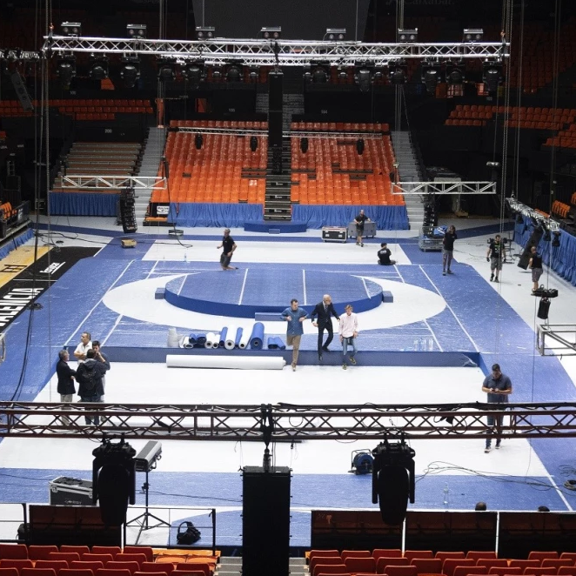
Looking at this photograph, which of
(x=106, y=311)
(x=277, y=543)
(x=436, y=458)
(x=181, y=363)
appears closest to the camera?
(x=277, y=543)

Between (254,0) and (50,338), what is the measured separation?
26.4ft

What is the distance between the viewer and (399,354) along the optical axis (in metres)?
20.3

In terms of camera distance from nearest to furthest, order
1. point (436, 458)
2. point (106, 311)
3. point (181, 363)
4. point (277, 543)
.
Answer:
point (277, 543)
point (436, 458)
point (181, 363)
point (106, 311)

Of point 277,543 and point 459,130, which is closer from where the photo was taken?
point 277,543

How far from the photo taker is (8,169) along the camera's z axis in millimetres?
37206

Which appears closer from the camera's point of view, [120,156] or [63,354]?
[63,354]

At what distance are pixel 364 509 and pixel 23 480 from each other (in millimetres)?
4932

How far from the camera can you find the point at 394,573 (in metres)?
11.1

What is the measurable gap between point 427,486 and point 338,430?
3.30 m

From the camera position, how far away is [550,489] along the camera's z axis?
14.8 m

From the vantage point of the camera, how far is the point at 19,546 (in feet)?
38.4

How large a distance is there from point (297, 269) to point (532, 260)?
20.9 feet

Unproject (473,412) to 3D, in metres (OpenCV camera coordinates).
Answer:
(2.21, 1.48, 12.36)

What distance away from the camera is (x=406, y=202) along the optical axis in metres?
37.7

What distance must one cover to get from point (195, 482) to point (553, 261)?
17390 mm

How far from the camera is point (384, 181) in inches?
1510

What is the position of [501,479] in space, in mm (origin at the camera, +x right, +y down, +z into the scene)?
(3119, 2801, 15167)

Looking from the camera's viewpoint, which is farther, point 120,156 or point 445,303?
point 120,156

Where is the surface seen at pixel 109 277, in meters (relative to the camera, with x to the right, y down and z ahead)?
(-4.67, -0.28, 27.35)

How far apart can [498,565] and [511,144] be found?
94.9ft

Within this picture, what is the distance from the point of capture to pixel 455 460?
52.2ft

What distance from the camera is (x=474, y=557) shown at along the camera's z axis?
40.1 ft
